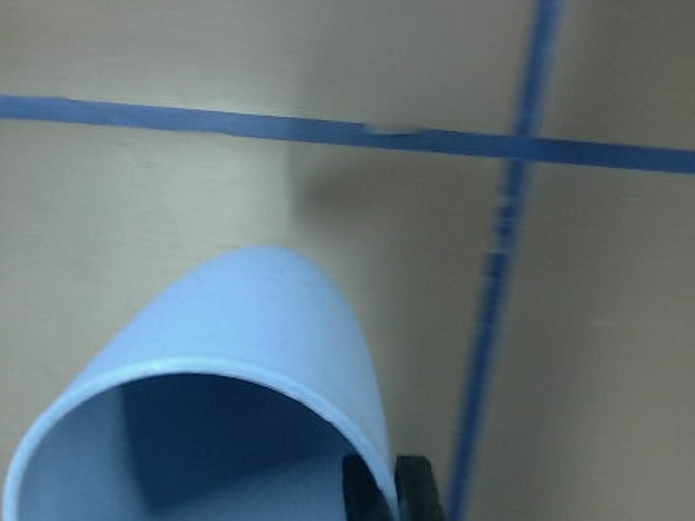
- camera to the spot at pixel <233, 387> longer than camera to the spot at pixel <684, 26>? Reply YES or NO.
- NO
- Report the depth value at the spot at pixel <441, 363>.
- 13.7 inches
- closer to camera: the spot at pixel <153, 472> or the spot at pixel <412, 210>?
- the spot at pixel <153, 472>
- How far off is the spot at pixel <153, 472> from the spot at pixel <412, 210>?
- 7.1 inches
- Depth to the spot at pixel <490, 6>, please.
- 12.0 inches
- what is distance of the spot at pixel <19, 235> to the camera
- 13.2 inches
